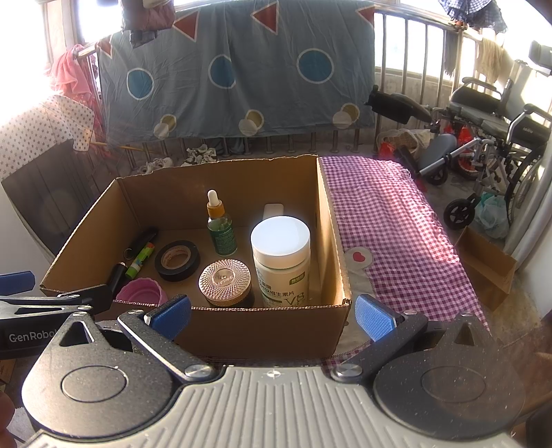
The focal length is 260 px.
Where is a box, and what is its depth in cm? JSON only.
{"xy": [167, 200], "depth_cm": 35.1}
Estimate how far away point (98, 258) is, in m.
0.286
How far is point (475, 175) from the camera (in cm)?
123.3
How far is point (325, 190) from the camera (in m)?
0.248
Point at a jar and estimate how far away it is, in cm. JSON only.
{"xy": [280, 240], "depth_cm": 21.0}
